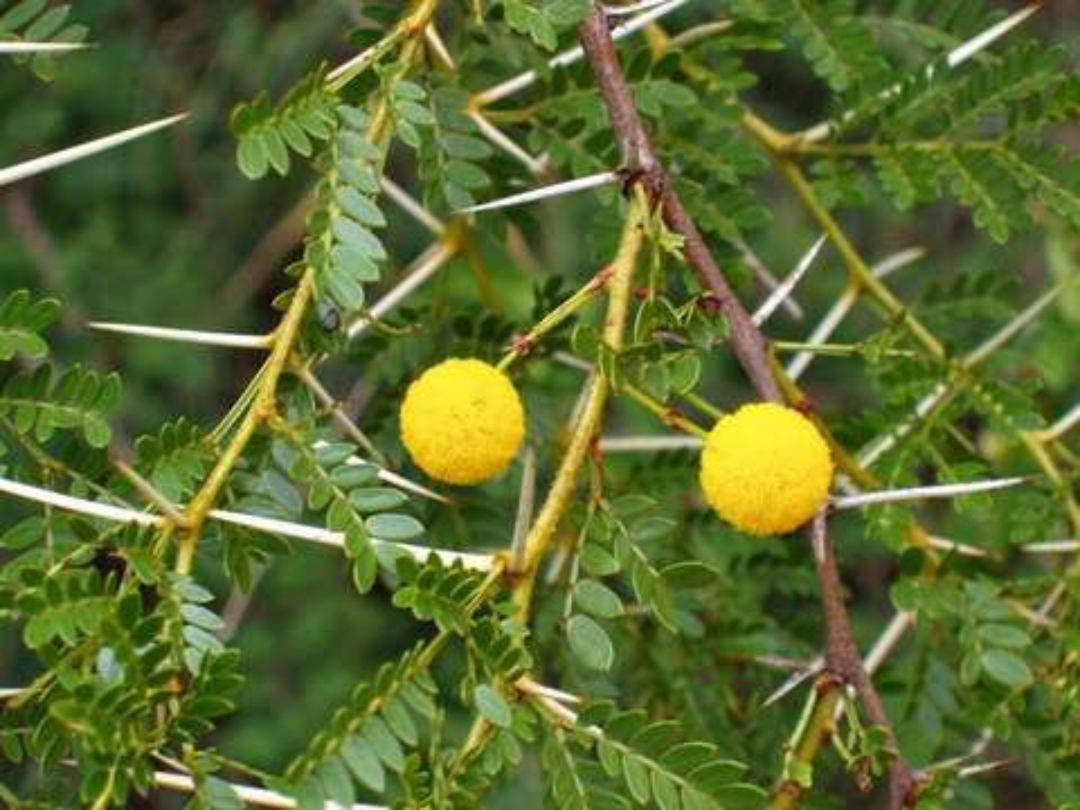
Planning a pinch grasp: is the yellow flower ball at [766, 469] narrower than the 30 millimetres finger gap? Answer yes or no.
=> yes
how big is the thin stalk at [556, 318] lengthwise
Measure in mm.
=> roughly 13 millimetres
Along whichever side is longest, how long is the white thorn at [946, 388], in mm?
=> roughly 28 millimetres
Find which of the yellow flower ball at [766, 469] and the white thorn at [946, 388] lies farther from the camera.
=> the white thorn
